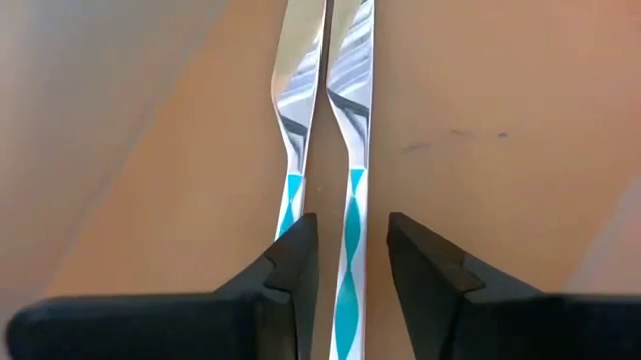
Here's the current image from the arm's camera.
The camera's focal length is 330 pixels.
How far does pixel column 417, row 191 lie from the point of view of this shot, in m?
Answer:
0.116 m
Find the distance between pixel column 416, row 244 and the camera. Measure in m.
Answer:
0.080 m
Taking depth into account, what's the distance between pixel column 166, row 187 and pixel column 416, row 244, in m?
Answer:
0.097 m
From this vantage point, how far off is pixel column 166, row 187, in m?
Answer:
0.128 m
Where along the depth axis is pixel column 400, row 258, counting from the camera, in m?
Answer:
0.090 m
